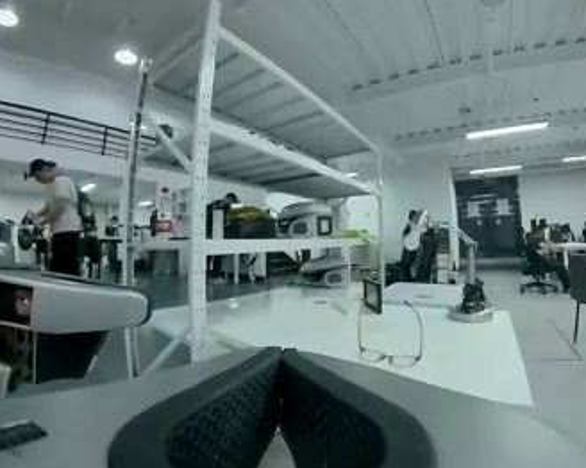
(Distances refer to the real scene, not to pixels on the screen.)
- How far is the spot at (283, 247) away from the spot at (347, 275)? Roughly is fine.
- ~110 cm.
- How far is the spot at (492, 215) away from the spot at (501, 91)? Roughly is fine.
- ~262 cm.
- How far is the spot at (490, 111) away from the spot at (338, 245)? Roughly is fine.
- ~376 cm.
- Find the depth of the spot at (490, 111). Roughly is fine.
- ~335 cm.
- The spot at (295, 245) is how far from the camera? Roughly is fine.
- ~126 cm.
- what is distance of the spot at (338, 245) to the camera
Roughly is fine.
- ~161 cm.
